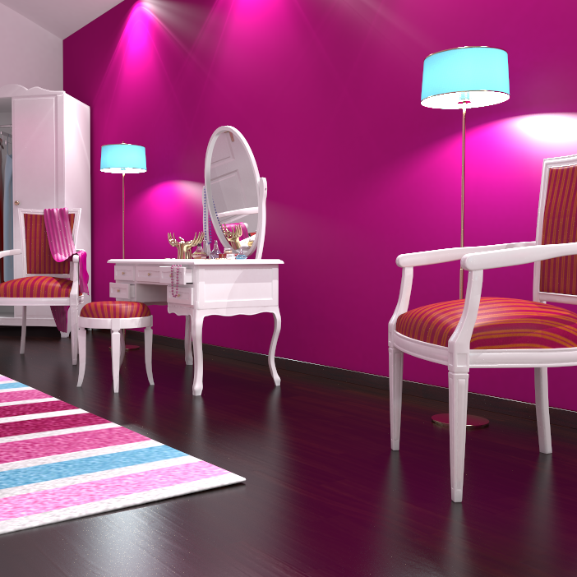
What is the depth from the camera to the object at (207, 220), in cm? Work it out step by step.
Edge pixels: (205, 186), (207, 246)
True size across the view: about 32.4 cm
Apparent size = sqrt((207 - 205)^2 + (246 - 186)^2) = 60 px
Focal length: about 730 px
Depth = focal length * true size / apparent size = 730 * 32.4 / 60 = 394.2 cm
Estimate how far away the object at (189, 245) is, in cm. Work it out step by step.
Edge pixels: (168, 239), (203, 239)
True size across the view: about 19.3 cm
Apparent size = 203 - 168 = 35 px
Depth = focal length * true size / apparent size = 730 * 19.3 / 35 = 402.5 cm
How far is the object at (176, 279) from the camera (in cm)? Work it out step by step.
Edge pixels: (175, 264), (175, 297)
True size across the view: about 14.5 cm
Apparent size = 297 - 264 = 33 px
Depth = focal length * true size / apparent size = 730 * 14.5 / 33 = 320.8 cm
